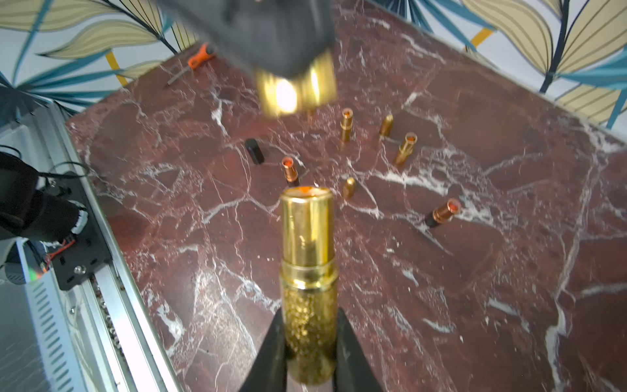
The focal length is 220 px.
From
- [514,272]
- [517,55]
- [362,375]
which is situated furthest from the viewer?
[517,55]

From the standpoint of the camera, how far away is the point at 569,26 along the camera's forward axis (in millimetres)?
354

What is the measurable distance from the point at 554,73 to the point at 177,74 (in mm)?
746

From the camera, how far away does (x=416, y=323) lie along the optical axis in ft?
0.92

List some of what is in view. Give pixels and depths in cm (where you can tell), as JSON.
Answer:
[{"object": "lipstick", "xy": [307, 271], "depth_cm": 6.9}, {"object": "orange screwdriver", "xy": [198, 61], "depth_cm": 48.9}, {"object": "cap", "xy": [295, 88]}]

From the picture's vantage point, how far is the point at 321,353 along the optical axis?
0.241ft

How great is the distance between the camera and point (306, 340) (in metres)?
0.07

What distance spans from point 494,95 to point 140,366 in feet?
2.26

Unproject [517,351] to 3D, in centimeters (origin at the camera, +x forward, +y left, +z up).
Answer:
(26.3, -25.1, -17.6)

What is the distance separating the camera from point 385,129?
0.38 meters

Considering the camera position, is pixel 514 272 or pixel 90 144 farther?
pixel 90 144

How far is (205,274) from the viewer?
32.4cm

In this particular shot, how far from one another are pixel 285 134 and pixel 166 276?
11.29 inches

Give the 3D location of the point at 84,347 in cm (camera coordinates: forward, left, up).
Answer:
(29.6, 30.1, -19.3)

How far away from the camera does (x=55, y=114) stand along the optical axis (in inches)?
18.78

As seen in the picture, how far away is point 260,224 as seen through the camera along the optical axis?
1.136 ft

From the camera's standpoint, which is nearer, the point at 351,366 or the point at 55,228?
the point at 351,366

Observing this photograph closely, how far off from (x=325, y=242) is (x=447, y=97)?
0.47 metres
